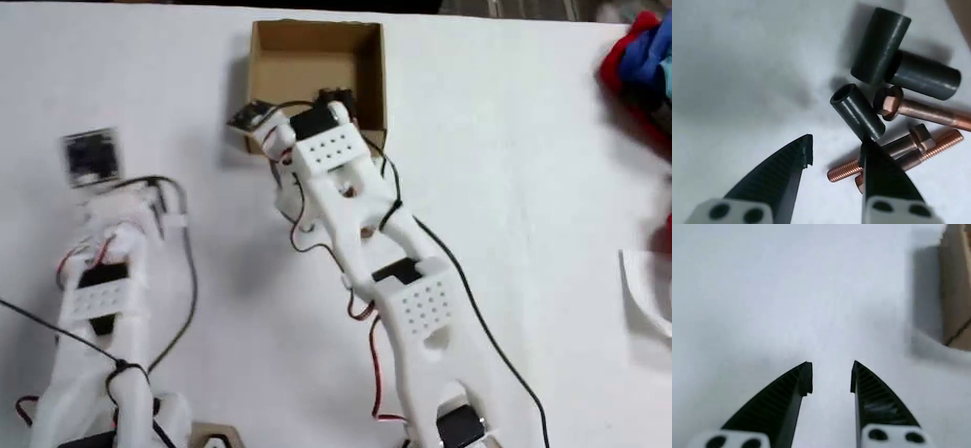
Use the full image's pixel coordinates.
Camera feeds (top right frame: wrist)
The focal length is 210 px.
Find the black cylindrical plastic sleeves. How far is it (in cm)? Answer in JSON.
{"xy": [857, 112], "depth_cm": 12.0}
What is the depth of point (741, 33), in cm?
11.4
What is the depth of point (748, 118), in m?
0.137
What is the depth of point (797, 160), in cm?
11.3
